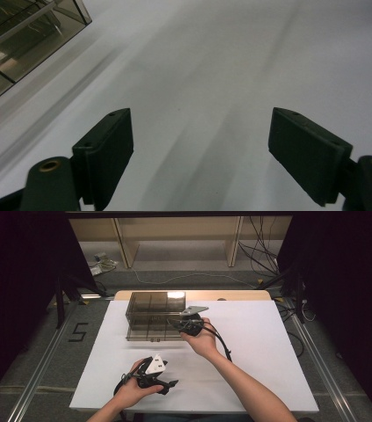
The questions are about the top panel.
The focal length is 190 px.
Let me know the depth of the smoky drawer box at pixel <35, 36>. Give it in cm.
19.6 cm
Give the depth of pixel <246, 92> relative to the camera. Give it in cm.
16.1 cm
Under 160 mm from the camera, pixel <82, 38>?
no
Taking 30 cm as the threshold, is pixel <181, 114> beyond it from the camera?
no
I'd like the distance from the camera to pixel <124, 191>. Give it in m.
0.125 m
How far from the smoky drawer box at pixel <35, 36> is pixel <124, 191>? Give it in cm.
18.7 cm
